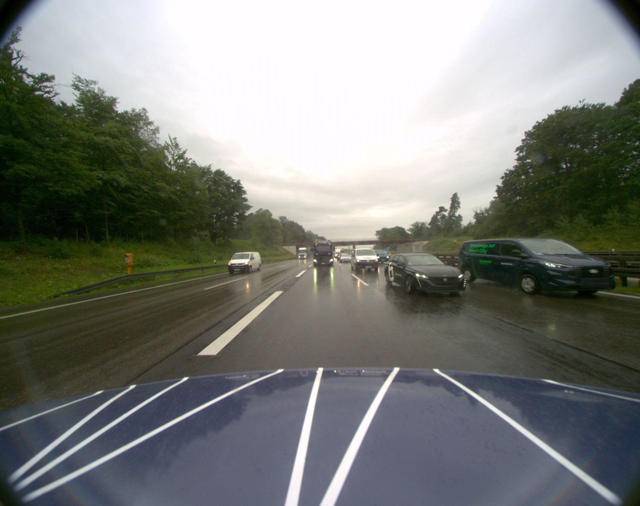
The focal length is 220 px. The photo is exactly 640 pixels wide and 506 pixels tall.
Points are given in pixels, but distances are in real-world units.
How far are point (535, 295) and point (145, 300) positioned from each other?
48.4 ft

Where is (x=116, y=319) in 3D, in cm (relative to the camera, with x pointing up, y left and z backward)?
(-182, 586, -644)

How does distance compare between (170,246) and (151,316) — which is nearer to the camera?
(151,316)

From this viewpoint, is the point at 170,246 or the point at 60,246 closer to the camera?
the point at 60,246

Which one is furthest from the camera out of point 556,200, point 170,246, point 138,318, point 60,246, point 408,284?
point 556,200

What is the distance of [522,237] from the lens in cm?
4419

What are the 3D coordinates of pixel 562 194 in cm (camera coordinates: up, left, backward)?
(1062, -4231, -3936)

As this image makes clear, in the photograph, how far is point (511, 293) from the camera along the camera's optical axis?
26.4 feet

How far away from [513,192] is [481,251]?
64084 mm

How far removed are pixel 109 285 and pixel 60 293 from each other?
213 cm

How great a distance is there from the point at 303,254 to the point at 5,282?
217ft

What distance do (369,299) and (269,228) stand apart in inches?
2718

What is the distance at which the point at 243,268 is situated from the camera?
64.1ft

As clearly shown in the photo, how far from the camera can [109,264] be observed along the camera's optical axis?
53.7 ft

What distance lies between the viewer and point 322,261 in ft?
90.8

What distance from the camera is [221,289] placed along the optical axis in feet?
36.9

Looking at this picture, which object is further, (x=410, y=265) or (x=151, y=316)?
(x=410, y=265)

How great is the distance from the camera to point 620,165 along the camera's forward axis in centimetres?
3294

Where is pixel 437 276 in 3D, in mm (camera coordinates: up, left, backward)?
(-680, -3853, -7465)

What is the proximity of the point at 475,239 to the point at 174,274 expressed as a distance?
79.1 m

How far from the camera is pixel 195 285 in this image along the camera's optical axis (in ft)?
43.5

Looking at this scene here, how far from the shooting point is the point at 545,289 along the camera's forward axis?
7.22 m

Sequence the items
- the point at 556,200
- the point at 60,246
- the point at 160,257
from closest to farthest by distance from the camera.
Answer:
the point at 60,246 → the point at 160,257 → the point at 556,200
